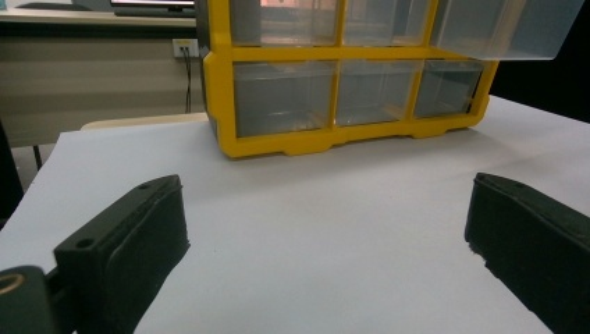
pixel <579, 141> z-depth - 44.8 centimeters.
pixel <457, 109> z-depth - 44.9 centimeters.
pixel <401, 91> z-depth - 39.5 centimeters.
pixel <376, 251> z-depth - 22.8 centimeters.
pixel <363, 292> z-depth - 19.4 centimeters.
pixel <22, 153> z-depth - 166.6 centimeters.
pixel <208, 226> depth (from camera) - 24.3 centimeters.
